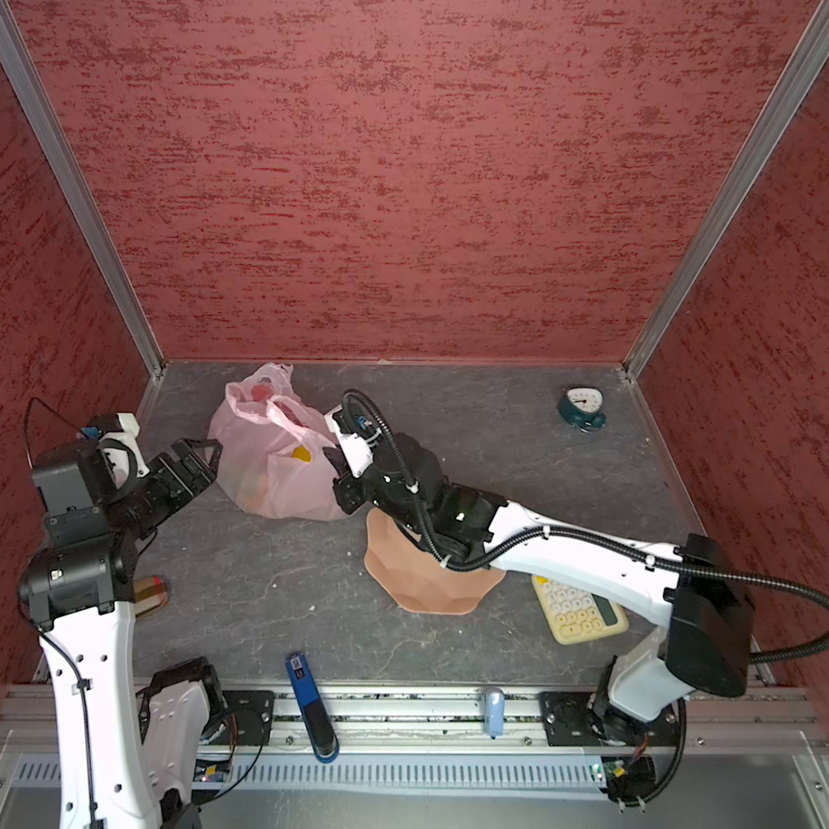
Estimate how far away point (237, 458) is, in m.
0.901
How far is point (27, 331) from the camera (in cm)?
80.8
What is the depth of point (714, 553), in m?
0.454
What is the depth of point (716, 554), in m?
0.455
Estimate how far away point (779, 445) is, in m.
0.830
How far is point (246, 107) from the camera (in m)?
0.817
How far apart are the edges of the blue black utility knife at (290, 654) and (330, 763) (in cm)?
15.6
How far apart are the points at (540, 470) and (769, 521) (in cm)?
38.7
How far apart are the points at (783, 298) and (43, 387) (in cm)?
124.8
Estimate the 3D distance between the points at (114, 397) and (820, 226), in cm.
131.5
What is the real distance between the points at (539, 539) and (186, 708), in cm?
46.3
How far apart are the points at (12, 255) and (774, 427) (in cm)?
127.1
